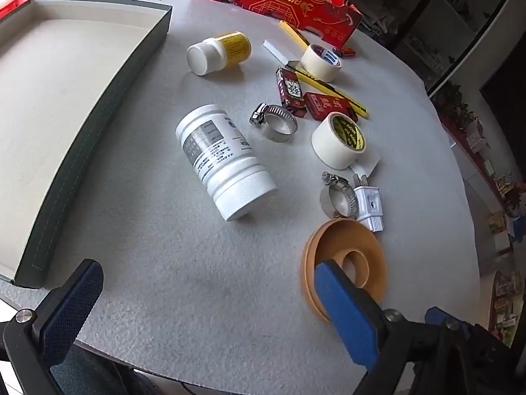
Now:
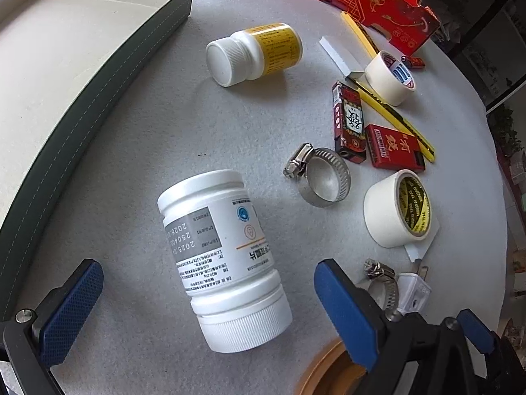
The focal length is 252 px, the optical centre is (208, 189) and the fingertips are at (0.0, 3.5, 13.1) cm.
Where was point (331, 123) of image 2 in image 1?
[278, 94]
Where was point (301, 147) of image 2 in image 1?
[259, 106]
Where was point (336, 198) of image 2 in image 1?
[290, 133]
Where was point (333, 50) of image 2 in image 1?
[274, 49]
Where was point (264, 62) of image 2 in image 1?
[226, 57]
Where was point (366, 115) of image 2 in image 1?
[303, 87]
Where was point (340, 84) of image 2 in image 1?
[281, 69]
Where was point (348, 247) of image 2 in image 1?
[306, 167]
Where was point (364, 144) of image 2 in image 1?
[304, 103]
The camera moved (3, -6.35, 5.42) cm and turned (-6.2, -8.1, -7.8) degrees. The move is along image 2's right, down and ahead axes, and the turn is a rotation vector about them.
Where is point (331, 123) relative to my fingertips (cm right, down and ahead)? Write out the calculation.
In image 1: (278, 94)
Lens distortion: large, but it has little effect on this depth
With the camera's turn undone = (278, 94) rotated by (6.2, 8.1, 7.8) degrees = (339, 69)
Shift in y = 69 - 123 = -54 px
Pixels from centre = 69 - 189 = -120 px
Depth = (focal length * move down - pixels from centre * move ahead) / shift = (252 * (-6.35) - (-120) * 5.42) / (-54) = (-1600.2 - (-650.4)) / (-54) = -949.8 / (-54) = 17.6 cm
Right of the camera ~ 9.7 cm
Down from the camera ~ -5.2 cm
Offset = (right, down, depth) - fingertips = (9.7, -5.2, 17.6) - (0.0, 3.5, 13.1) = (9.7, -8.7, 4.5) cm
Between the fingers? no
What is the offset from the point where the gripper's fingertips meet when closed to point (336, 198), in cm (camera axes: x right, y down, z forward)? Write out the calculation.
In image 1: (290, 133)
Lens distortion: large, but it has little effect on this depth
With the camera's turn undone = (290, 133) rotated by (6.2, 8.1, 7.8) degrees = (344, 115)
Shift in y = 115 - 198 = -83 px
Pixels from centre = 115 - 189 = -74 px
Depth = (focal length * move down - pixels from centre * move ahead) / shift = (252 * (-6.35) - (-74) * 5.42) / (-83) = (-1600.2 - (-401.08)) / (-83) = -1199.12 / (-83) = 14.4 cm
Right of the camera ~ 8.0 cm
Down from the camera ~ 0.5 cm
Offset = (right, down, depth) - fingertips = (8.0, 0.5, 14.4) - (0.0, 3.5, 13.1) = (8.0, -3.0, 1.3) cm
Between the fingers? no
